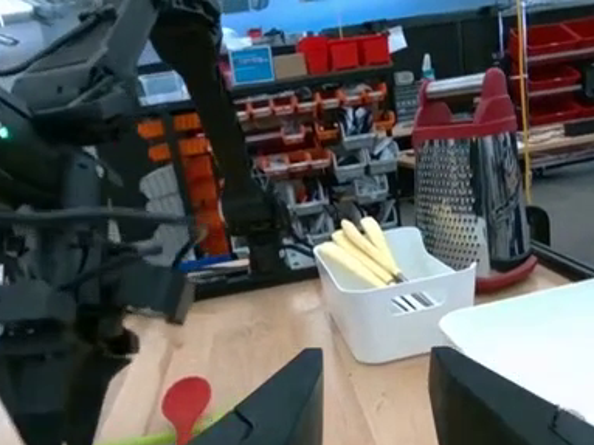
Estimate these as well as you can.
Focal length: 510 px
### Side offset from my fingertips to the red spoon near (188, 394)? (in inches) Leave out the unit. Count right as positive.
-5.3

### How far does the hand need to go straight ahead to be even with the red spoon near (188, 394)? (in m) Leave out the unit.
0.289

